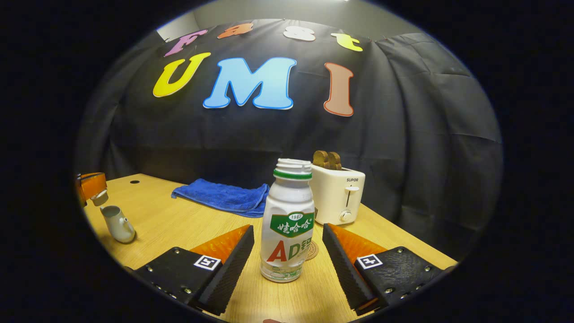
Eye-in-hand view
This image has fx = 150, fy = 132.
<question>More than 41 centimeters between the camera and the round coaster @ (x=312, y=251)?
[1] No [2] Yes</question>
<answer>1</answer>
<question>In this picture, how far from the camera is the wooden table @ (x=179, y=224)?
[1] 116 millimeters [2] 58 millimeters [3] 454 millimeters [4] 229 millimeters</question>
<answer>4</answer>
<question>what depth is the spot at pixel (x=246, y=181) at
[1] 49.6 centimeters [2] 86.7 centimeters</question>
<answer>1</answer>
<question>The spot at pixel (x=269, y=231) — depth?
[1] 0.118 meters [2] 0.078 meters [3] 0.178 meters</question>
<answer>1</answer>
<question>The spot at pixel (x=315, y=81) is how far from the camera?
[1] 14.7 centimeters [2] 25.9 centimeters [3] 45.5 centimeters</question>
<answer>3</answer>
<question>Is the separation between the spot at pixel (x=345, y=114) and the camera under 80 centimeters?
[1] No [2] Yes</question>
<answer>2</answer>
